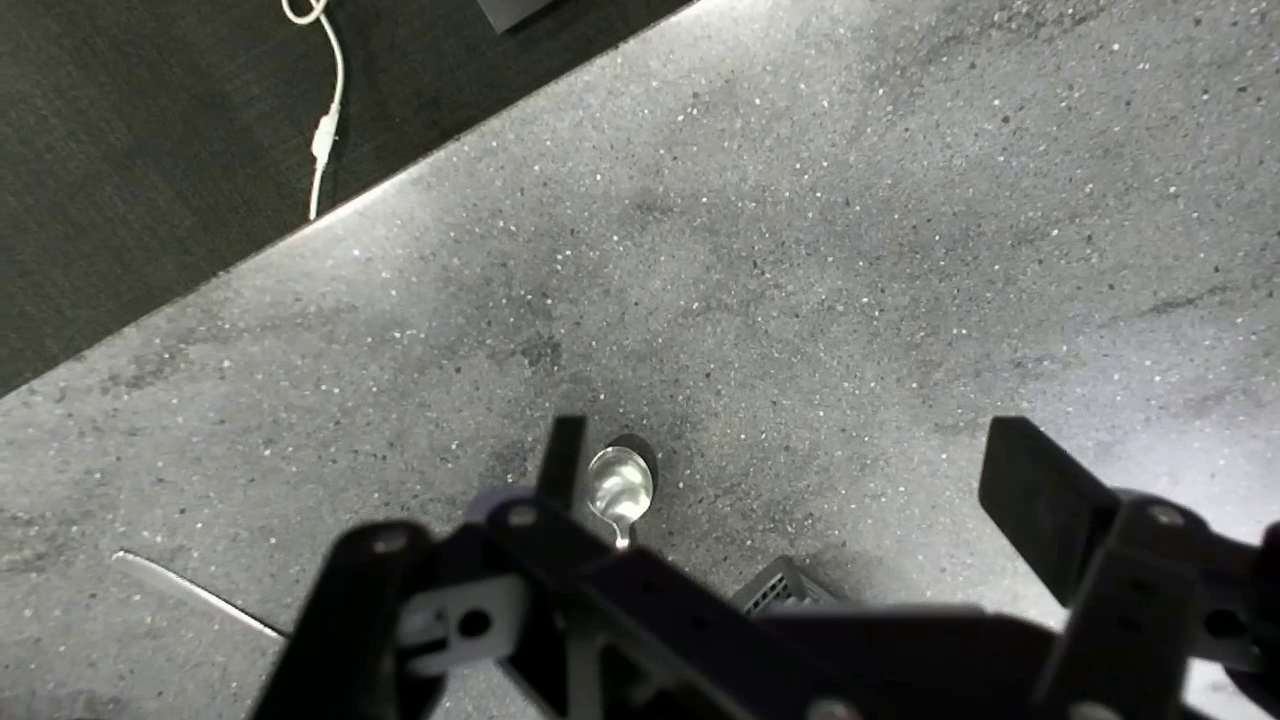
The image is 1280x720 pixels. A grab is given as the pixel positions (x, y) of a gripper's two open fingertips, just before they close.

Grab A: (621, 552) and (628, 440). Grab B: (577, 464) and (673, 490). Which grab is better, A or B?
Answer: B

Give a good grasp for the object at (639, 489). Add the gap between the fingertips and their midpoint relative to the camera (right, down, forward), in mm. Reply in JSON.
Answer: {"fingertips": [[584, 482], [667, 480]], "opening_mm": 49, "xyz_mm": [-11, 70, 428]}

